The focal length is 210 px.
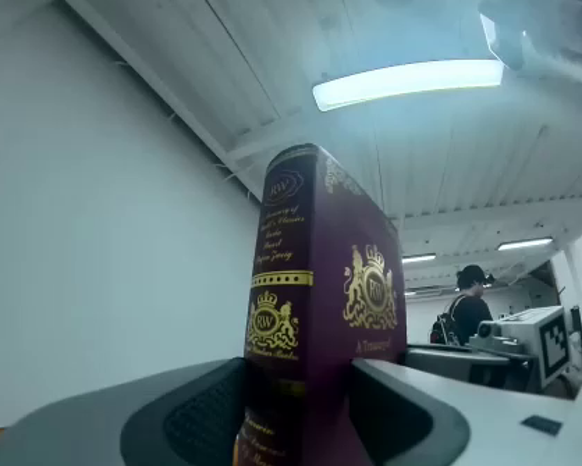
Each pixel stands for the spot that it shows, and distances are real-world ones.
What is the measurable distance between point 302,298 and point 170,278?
1.45m

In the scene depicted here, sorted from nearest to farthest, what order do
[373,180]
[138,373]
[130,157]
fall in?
[138,373]
[130,157]
[373,180]

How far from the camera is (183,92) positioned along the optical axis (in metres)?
1.31

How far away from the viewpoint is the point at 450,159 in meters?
1.87

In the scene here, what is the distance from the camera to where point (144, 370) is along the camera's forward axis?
90.9 centimetres

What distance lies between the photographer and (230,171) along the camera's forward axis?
80.91 inches

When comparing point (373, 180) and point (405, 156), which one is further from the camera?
point (373, 180)

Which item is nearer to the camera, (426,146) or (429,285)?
(426,146)

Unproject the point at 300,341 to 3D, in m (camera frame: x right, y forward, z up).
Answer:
(0.004, 0.080, -0.045)

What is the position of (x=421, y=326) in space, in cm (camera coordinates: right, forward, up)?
(358.2, 481.0, -247.0)

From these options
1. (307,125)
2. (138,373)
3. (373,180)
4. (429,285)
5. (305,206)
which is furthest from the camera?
(429,285)

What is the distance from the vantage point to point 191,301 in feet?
4.50

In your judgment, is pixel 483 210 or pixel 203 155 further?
pixel 483 210

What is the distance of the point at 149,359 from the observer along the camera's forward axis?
96.7 cm

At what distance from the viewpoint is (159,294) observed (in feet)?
3.81

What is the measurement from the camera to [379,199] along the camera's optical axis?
2497 millimetres

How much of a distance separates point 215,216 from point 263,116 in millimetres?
923

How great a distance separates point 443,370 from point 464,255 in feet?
16.42

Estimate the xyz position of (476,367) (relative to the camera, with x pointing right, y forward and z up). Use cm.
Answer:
(15.9, 11.9, -10.9)

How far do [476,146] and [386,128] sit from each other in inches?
41.54

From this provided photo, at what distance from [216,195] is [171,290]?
91.6 cm

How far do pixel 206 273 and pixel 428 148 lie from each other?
2.31 meters

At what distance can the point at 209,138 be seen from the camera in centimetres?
156.4
